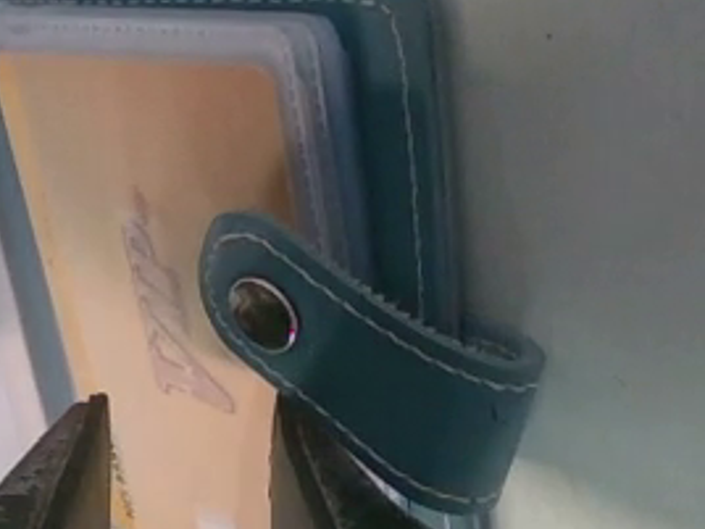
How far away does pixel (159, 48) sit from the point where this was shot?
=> 13.8 cm
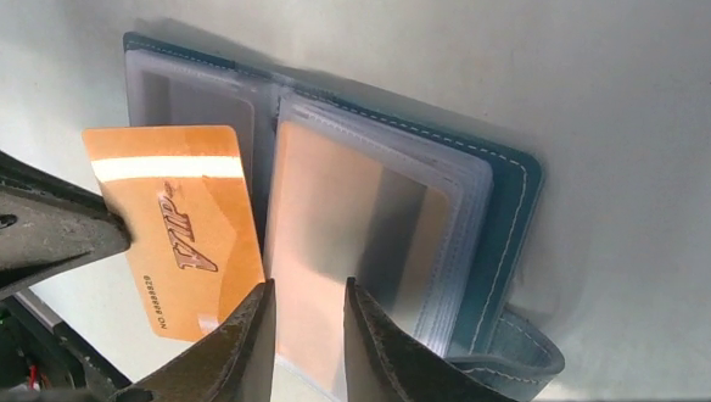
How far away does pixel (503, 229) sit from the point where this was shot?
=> 12.3 cm
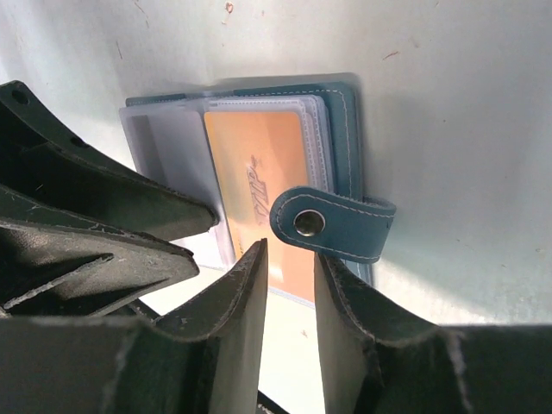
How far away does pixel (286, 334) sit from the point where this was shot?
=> 21.5 cm
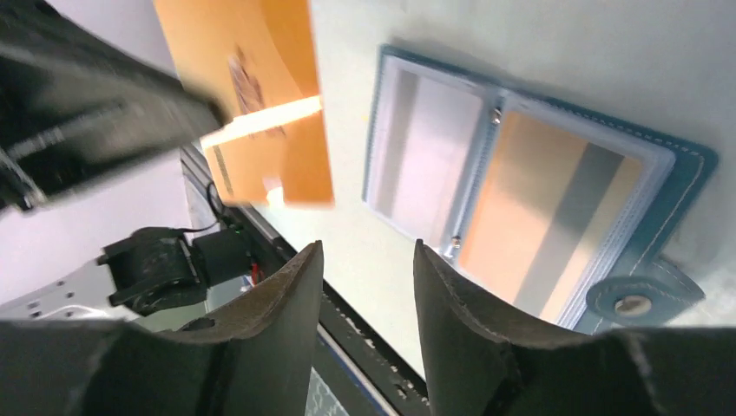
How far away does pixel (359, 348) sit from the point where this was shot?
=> 33.1 cm
